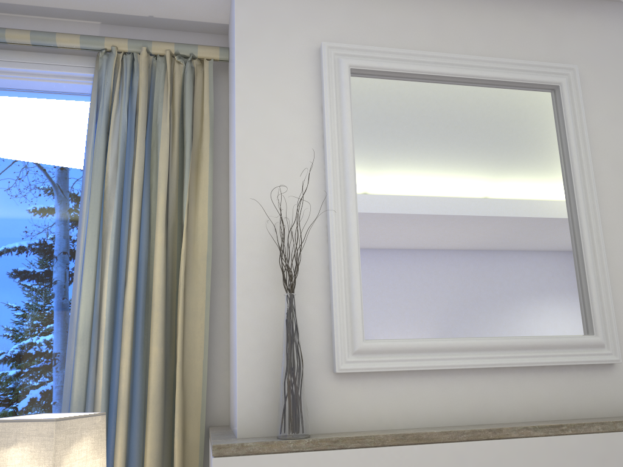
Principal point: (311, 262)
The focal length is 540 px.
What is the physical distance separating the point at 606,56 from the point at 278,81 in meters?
1.12

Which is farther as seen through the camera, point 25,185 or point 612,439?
point 25,185

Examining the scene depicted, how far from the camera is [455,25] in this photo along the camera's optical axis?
66.8 inches

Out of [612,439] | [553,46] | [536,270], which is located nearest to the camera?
[612,439]

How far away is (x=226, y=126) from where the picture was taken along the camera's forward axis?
1.89m

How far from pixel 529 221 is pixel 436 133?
378 mm

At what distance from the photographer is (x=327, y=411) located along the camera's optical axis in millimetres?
1370

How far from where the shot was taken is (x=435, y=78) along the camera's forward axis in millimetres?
1621

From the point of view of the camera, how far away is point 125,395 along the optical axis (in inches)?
60.7

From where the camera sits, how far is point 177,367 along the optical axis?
159cm

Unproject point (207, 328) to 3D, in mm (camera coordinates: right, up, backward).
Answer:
(-322, -206, -1671)

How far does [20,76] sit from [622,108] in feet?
6.52

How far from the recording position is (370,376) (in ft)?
4.63

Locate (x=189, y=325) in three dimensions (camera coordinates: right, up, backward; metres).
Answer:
(-0.37, -0.19, -1.66)

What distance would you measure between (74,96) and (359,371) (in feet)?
4.52

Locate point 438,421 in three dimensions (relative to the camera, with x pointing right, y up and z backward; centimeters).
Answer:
(33, -42, -142)

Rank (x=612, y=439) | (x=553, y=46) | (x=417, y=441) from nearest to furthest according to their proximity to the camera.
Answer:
(x=417, y=441) → (x=612, y=439) → (x=553, y=46)

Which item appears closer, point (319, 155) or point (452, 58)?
point (319, 155)

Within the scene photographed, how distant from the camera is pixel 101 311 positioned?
160 cm

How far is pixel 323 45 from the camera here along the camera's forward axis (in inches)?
61.3

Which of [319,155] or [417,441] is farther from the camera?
[319,155]

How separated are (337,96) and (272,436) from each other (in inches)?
37.1

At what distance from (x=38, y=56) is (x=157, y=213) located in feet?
2.28
